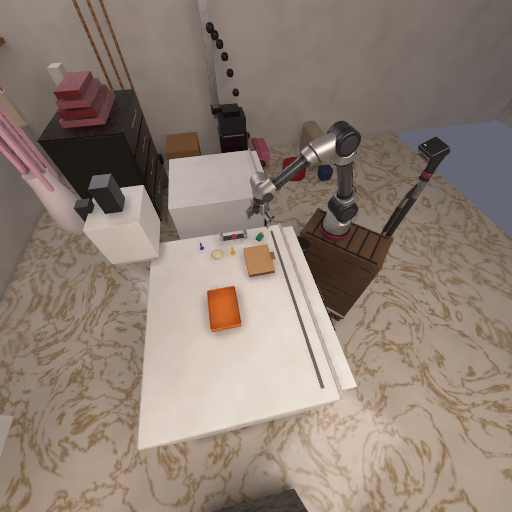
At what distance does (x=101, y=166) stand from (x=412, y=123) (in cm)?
447.1

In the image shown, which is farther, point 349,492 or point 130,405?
point 130,405

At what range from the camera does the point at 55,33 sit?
2269mm

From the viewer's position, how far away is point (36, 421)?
1.603 m

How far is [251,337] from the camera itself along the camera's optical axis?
1058 mm

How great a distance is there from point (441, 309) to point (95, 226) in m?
2.617

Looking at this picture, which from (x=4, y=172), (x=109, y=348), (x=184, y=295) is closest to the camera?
(x=184, y=295)

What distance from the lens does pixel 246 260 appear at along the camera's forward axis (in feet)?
4.156

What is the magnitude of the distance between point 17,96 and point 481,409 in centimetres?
510.9

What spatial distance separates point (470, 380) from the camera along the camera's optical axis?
1734mm

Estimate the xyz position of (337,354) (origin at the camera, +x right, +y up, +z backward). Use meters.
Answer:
(0.352, -0.425, -1.018)

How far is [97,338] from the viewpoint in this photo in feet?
6.334

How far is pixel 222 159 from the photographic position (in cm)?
200.1

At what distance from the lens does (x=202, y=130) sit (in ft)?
10.649

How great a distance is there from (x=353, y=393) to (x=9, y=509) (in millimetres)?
2196

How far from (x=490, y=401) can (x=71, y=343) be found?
10.387 ft

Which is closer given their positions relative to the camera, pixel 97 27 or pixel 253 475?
pixel 253 475

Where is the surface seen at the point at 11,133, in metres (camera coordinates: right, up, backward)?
(-1.015, 0.509, -0.979)

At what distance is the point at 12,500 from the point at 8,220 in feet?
7.463

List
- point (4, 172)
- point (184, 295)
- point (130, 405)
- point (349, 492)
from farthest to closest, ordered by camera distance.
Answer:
point (4, 172) → point (130, 405) → point (349, 492) → point (184, 295)

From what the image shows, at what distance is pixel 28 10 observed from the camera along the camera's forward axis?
2126 mm

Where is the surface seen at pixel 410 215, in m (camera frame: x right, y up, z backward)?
(1.801, 0.472, -2.748)

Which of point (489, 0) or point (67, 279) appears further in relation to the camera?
point (489, 0)
